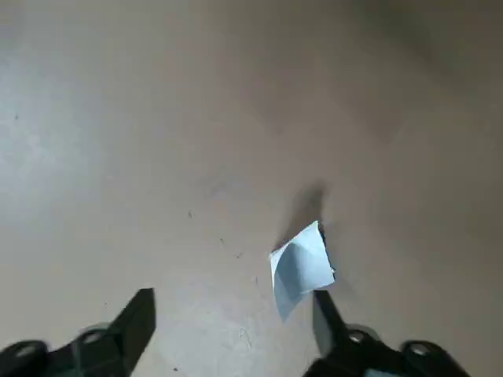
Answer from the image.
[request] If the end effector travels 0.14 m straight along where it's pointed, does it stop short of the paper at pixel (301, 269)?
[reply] No.
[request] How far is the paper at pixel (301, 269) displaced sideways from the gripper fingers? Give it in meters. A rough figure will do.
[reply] Right by 0.05 m.
